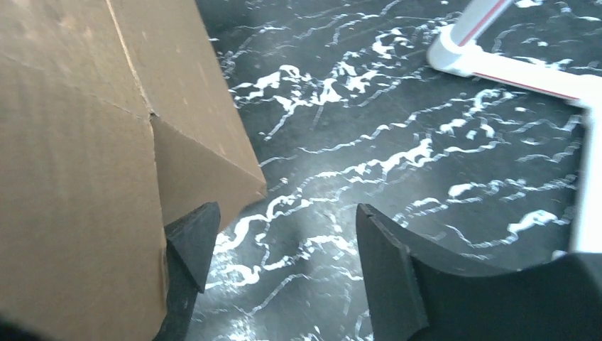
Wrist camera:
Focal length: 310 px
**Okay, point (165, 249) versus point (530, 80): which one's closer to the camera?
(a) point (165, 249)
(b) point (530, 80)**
(a)

